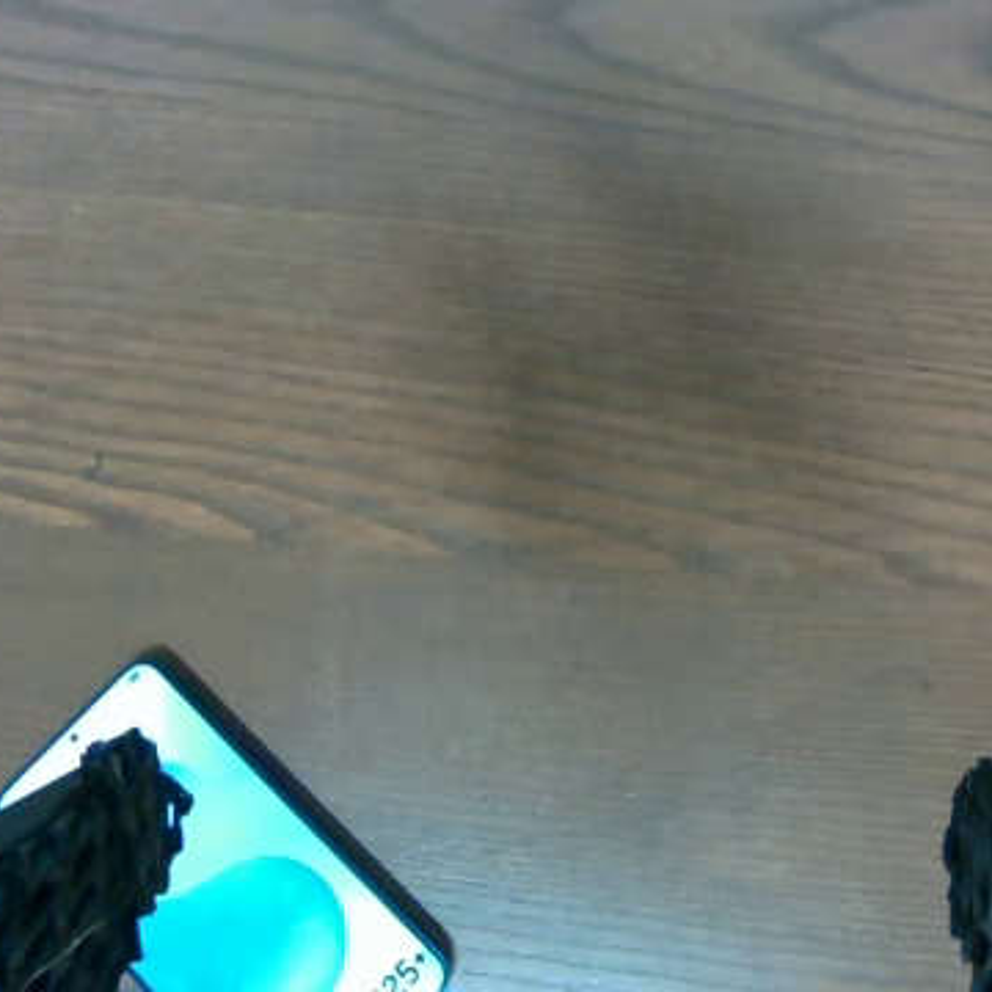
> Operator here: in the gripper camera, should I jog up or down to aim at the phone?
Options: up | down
down
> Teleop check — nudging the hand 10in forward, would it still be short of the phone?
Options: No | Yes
No
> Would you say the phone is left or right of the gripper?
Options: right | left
left
